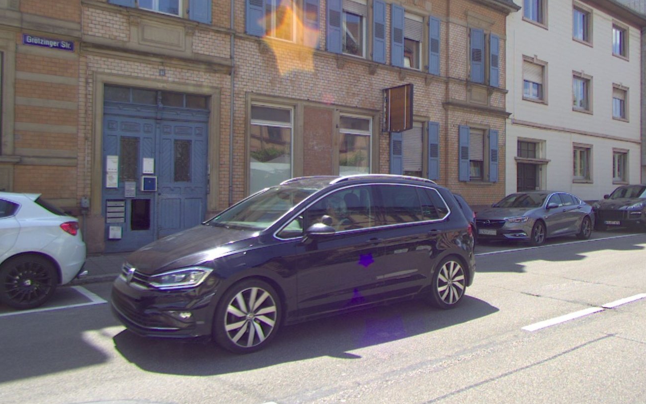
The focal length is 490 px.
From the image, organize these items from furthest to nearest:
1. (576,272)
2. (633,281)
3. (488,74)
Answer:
(488,74) > (576,272) > (633,281)

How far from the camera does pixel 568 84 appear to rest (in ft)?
68.2

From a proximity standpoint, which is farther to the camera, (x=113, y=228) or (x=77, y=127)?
(x=113, y=228)

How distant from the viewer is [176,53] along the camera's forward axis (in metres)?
10.7

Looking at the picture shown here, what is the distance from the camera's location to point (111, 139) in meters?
10.5

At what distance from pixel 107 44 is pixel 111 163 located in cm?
232

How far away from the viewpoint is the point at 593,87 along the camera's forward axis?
2221 centimetres

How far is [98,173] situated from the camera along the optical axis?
33.3 feet

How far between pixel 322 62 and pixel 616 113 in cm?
1787

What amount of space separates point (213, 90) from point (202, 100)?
984 mm

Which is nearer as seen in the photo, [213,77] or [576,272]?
[576,272]

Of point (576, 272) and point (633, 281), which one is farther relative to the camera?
point (576, 272)

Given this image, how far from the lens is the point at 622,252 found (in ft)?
33.6

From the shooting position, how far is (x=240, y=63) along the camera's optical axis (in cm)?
1195

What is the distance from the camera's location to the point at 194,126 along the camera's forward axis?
1148 centimetres

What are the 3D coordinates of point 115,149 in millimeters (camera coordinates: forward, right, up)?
(10524, -4351, 1066)

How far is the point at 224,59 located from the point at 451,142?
8.39 meters

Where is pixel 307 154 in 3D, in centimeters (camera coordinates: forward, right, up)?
(1318, -40, 125)

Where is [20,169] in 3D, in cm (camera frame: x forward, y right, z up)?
(937, -559, 60)

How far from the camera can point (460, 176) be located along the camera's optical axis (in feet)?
54.8

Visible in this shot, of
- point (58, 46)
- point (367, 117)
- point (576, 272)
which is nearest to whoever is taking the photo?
point (576, 272)

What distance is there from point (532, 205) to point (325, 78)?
21.3 ft

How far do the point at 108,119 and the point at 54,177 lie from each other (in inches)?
61.3
